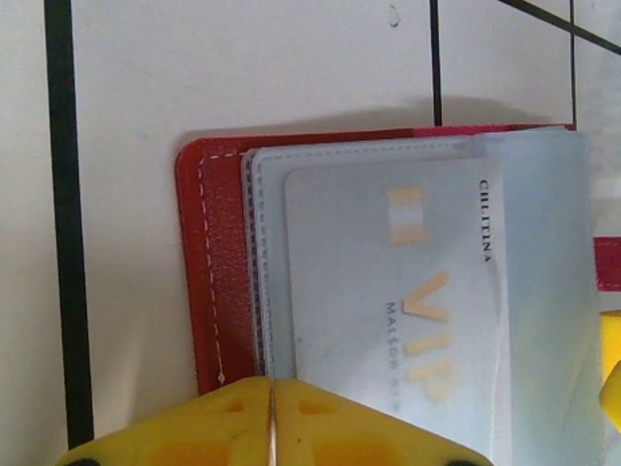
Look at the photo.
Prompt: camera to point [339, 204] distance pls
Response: 4 inches

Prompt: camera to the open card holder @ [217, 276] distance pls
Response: 3 inches

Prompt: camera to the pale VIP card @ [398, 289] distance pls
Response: 4 inches

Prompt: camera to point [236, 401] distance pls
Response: 3 inches

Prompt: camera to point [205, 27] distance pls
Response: 3 inches

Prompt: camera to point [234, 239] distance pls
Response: 3 inches

